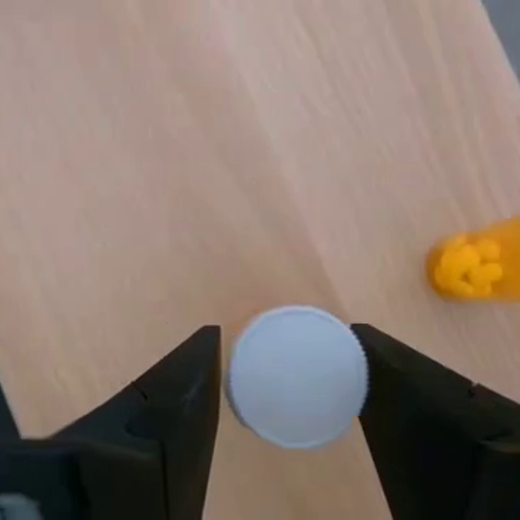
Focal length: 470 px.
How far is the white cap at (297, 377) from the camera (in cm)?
9.3
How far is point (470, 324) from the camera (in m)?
0.15
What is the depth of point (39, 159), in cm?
15.2
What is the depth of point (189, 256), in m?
0.15
